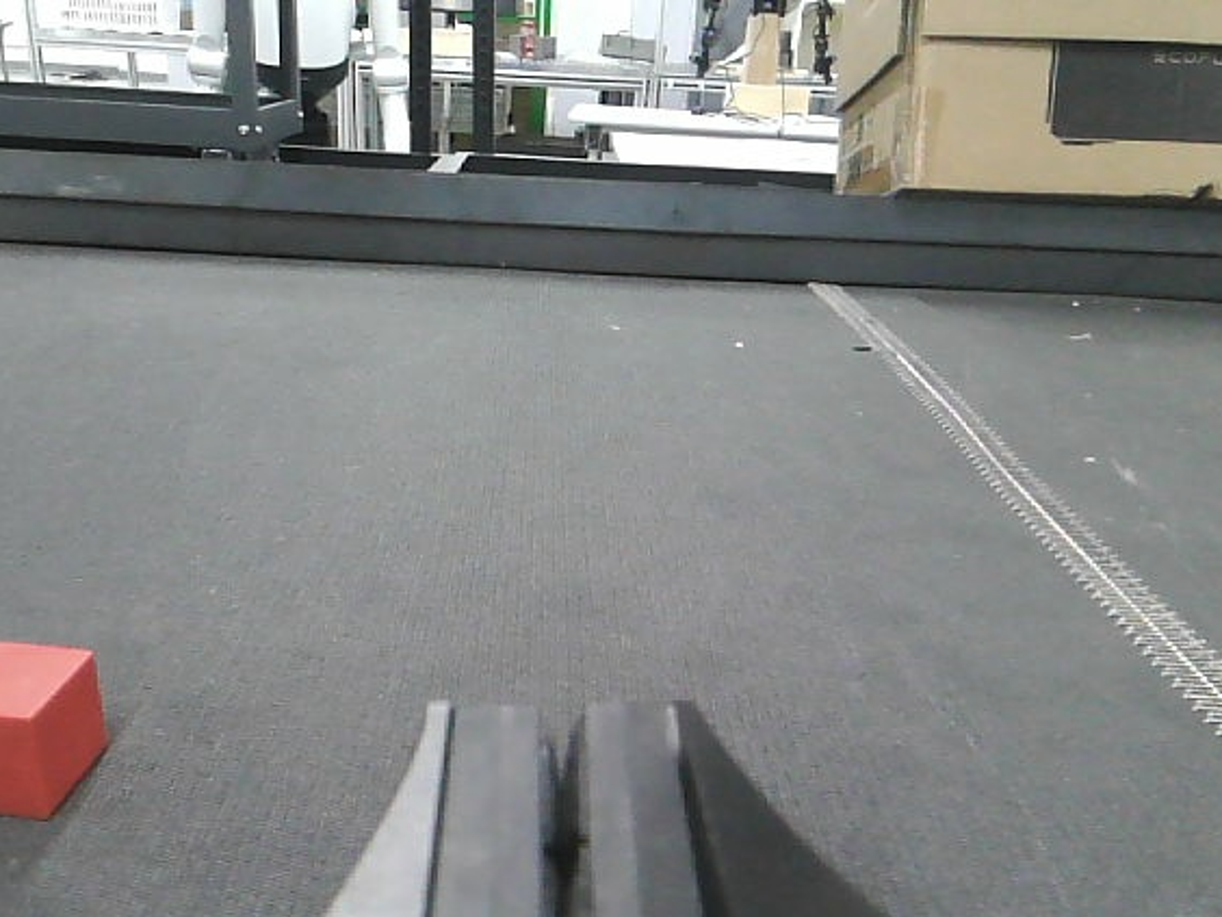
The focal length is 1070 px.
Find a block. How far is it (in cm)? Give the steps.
Location: (7, 731)
Edge pixels: (9, 642), (9, 816)
Size in pixels = 816 - 642 = 174 px
Real size ≈ 5.1 cm
Depth = focal length · real size / size in pixels = 1070 · 5.1 / 174 = 31.4 cm
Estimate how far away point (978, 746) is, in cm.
35.5
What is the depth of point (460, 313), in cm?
83.9
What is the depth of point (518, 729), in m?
0.108
